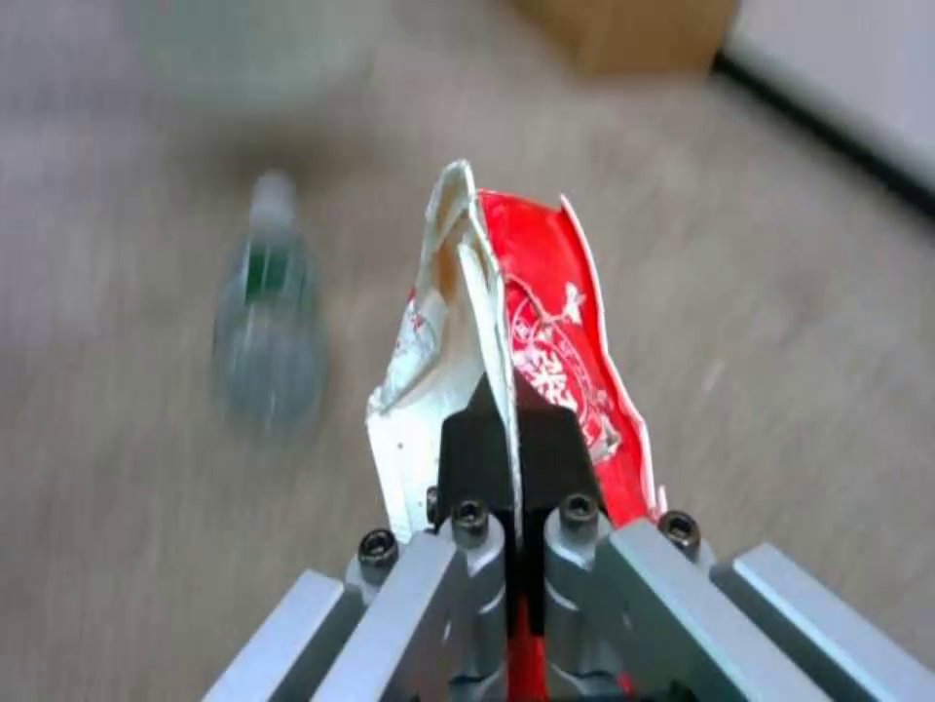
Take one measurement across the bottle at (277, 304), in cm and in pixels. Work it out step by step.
Real size ≈ 5.2 cm
Opposite edges: (220, 304), (318, 304)
Apparent size = 318 - 220 = 98 px
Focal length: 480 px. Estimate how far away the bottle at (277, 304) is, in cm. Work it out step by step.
Depth = focal length × real size / apparent size = 480 × 5.2 / 98 = 25.5 cm
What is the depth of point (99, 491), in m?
0.241
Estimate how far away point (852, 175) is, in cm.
67.4
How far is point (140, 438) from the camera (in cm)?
26.1
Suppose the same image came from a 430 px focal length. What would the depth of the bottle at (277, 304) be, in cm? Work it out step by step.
Depth = focal length × real size / apparent size = 430 × 5.2 / 98 = 22.8 cm
